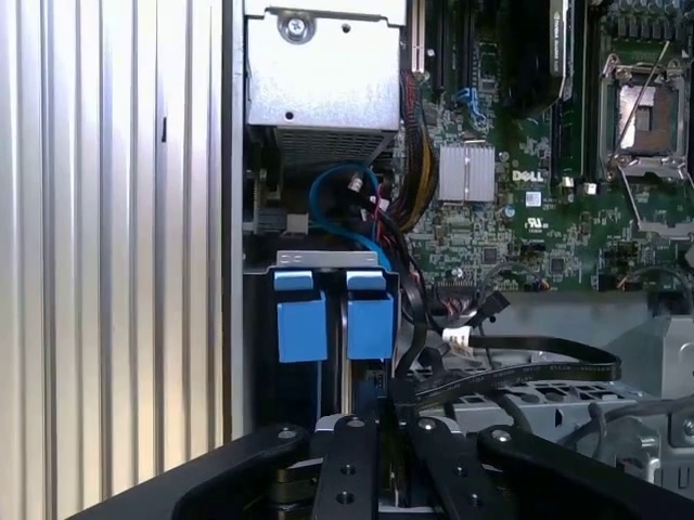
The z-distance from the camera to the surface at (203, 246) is 33.0 cm.
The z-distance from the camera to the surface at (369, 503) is 7.9 cm.
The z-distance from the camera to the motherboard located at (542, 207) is 34.0 cm.
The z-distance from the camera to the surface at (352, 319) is 18.7 cm.
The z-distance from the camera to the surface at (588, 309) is 36.3 cm.
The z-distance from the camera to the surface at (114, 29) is 31.5 cm.
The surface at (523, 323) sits 35.7 cm from the camera.
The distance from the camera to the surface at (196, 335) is 33.1 cm.
